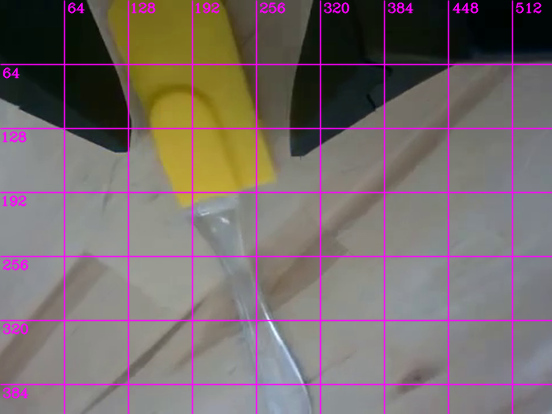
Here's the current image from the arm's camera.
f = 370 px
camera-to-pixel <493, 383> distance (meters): 0.169
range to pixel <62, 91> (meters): 0.070
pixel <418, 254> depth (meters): 0.144
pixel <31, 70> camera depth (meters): 0.061
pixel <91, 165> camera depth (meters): 0.131
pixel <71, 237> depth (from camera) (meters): 0.143
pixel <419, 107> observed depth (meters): 0.122
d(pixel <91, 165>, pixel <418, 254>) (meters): 0.126
